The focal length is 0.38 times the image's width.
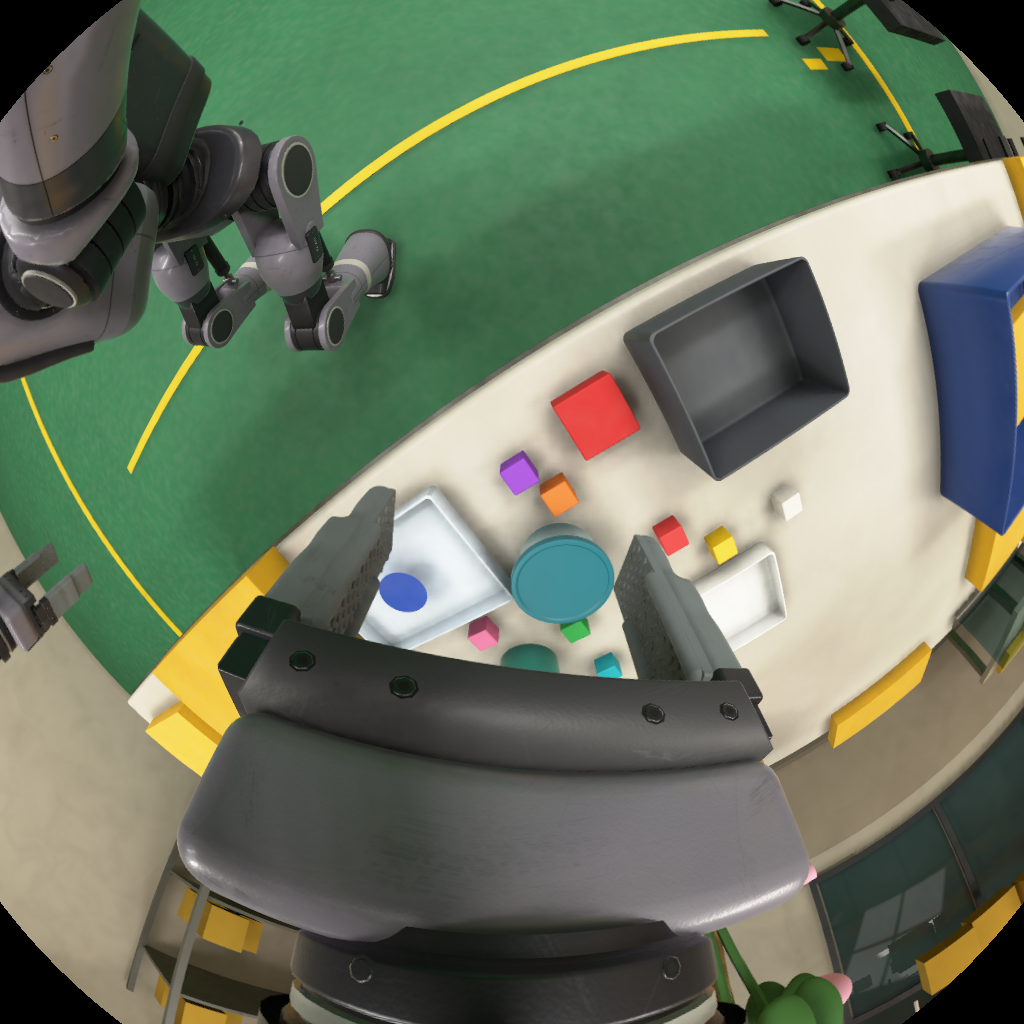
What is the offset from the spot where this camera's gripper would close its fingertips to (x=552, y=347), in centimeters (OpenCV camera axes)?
(3.7, -16.4, 18.2)

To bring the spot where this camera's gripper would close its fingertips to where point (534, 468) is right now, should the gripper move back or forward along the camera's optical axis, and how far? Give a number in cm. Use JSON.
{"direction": "forward", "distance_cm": 21.8}

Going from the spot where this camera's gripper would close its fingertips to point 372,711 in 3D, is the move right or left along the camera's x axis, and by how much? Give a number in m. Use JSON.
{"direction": "left", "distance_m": 0.021}

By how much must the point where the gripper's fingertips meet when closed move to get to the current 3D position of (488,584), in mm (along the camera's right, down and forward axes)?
(-27, 71, 288)

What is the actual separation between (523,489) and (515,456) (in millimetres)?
34

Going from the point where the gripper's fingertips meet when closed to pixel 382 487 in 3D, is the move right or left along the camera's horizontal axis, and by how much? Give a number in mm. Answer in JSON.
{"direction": "left", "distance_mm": 48}

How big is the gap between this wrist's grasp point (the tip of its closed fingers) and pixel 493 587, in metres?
0.300

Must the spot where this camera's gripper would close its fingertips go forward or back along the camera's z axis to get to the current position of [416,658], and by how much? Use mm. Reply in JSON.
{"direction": "back", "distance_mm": 91}

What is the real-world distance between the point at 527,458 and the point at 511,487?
0.032 m

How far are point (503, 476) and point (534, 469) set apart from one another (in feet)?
0.104

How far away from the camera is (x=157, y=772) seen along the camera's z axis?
2003 millimetres

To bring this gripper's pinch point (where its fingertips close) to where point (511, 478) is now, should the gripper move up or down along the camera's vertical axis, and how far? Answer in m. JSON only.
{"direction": "up", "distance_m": 0.043}

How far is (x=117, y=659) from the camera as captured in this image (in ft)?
6.348

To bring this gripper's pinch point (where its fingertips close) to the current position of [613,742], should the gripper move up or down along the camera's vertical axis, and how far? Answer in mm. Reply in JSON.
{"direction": "down", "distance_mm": 25}

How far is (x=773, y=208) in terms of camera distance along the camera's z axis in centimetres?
79.9

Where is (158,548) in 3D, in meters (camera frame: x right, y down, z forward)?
(-1.807, 0.187, 1.396)

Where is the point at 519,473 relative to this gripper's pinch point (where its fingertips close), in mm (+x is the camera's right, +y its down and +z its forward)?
(7, -48, 203)

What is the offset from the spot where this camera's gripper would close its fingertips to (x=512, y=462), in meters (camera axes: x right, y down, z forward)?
(0.001, -0.058, 0.206)

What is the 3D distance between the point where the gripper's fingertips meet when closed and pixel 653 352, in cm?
20.1

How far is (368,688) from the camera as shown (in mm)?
54
